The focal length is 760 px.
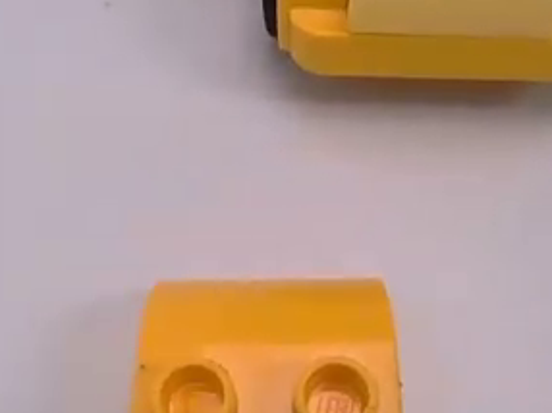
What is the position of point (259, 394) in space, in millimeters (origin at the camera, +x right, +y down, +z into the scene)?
(-2, 22, 88)

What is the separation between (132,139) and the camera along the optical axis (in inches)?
5.34

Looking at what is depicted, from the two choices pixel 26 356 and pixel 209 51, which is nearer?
pixel 26 356

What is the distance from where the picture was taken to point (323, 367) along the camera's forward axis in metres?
0.088

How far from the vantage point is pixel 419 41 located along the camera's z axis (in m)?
0.119

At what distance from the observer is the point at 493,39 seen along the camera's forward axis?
0.385 ft

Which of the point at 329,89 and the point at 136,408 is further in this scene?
the point at 329,89

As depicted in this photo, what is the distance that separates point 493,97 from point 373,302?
2.29 inches

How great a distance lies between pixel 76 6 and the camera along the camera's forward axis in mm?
155

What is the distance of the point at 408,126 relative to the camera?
13.5cm

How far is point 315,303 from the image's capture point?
97mm

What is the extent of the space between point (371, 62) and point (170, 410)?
6.6 centimetres

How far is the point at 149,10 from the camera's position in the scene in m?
0.153

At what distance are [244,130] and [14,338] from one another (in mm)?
53

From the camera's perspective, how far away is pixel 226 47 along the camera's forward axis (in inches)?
5.78

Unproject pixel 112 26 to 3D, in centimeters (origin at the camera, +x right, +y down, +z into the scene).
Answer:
(-3.3, -3.6, 15.1)

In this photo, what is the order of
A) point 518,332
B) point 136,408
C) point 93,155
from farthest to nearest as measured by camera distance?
point 93,155
point 518,332
point 136,408

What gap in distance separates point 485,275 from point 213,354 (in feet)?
0.162

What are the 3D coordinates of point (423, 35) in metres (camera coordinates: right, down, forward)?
(0.023, -0.027, 0.118)

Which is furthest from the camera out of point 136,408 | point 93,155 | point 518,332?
point 93,155

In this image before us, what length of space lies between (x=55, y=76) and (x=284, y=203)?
0.053m

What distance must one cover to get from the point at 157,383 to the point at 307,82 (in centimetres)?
7.2
